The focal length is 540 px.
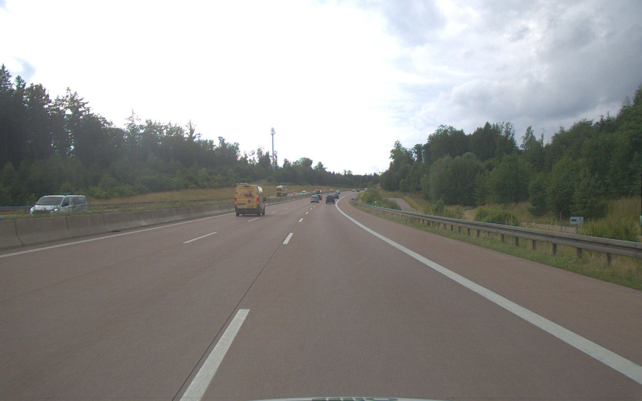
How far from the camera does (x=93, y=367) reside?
16.2 feet

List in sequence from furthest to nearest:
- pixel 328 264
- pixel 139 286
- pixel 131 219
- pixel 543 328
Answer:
pixel 131 219, pixel 328 264, pixel 139 286, pixel 543 328

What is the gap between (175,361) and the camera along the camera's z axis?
520cm

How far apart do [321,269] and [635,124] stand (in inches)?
2444

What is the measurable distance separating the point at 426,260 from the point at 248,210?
3010 centimetres

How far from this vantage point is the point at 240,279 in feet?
34.2

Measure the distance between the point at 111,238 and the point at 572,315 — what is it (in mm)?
17627

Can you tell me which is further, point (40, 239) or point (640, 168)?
point (640, 168)

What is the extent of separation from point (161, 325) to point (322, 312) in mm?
2126

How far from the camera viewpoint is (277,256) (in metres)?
14.7

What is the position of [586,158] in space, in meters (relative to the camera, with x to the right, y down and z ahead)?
(32.16, -4.61, 66.61)

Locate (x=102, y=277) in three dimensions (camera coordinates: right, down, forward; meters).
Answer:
(-4.38, 1.50, 10.59)

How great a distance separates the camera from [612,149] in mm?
65432

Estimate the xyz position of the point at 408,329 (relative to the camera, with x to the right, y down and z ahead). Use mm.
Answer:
(992, 1519, 6505)

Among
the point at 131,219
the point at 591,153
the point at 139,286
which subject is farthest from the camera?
the point at 591,153

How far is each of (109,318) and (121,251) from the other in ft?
31.2

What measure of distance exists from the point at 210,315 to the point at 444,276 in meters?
5.43

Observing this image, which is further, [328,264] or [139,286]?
[328,264]

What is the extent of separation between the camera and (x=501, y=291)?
9230 millimetres

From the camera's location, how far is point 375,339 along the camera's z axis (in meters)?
5.97

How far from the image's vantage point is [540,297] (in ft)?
28.2

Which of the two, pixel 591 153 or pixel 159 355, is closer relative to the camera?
pixel 159 355

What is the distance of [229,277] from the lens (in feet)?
35.1
